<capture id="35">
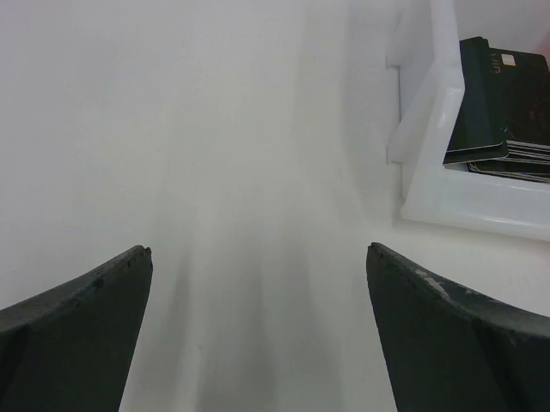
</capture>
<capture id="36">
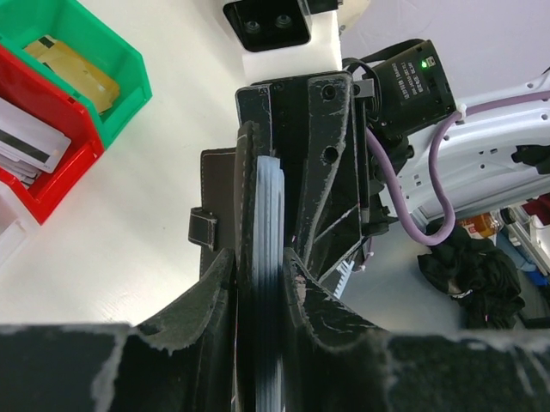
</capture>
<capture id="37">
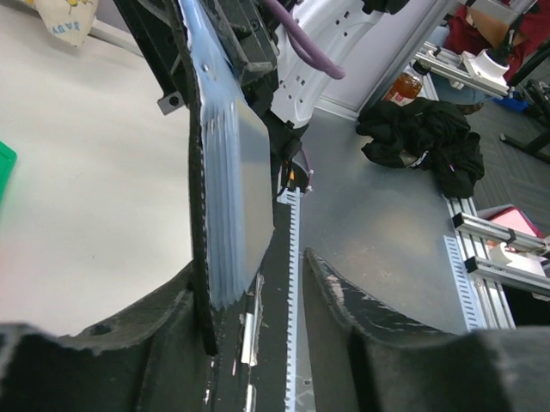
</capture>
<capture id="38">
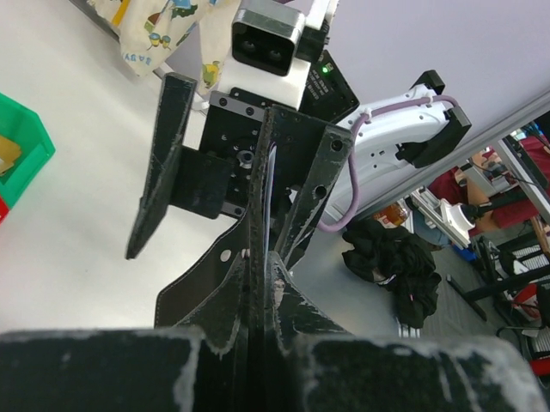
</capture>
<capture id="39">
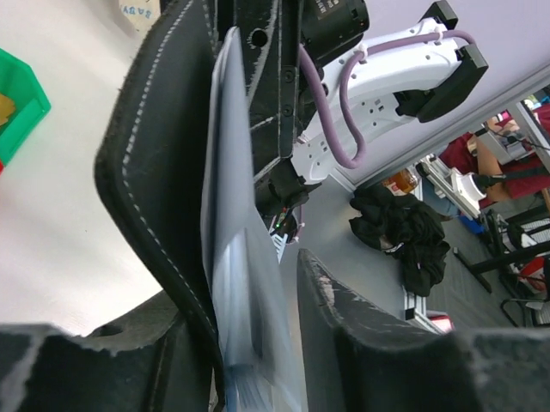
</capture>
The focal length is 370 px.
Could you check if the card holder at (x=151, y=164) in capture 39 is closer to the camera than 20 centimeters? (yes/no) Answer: Yes.
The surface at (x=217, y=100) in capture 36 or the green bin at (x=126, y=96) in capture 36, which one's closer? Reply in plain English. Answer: The green bin at (x=126, y=96) in capture 36, by the look of it.
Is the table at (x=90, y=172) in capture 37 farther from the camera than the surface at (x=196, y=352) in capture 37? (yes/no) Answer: Yes.
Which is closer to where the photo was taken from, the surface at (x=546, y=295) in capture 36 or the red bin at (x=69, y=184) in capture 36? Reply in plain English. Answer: The red bin at (x=69, y=184) in capture 36, it seems.
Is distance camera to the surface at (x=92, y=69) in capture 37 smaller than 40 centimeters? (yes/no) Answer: No.
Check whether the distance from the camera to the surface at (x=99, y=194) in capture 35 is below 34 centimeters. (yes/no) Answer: Yes.
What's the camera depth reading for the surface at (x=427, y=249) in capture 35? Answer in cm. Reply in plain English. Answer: The camera is 21.5 centimeters from the surface at (x=427, y=249) in capture 35.
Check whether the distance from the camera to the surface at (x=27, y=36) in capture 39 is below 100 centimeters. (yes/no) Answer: Yes.
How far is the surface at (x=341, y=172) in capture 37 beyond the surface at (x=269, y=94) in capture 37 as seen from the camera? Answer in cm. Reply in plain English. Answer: Close to 43.2 centimeters.
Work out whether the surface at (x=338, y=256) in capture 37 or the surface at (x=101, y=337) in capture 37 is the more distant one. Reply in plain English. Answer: The farther one is the surface at (x=338, y=256) in capture 37.
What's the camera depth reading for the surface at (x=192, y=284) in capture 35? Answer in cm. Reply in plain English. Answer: Roughly 19.6 centimeters from the viewpoint.
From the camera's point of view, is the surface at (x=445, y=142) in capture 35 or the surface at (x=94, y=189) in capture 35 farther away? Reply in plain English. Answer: My answer is the surface at (x=94, y=189) in capture 35.
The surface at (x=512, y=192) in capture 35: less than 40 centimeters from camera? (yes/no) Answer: Yes.
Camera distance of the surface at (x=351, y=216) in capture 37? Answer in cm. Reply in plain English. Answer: Approximately 72.9 centimeters.
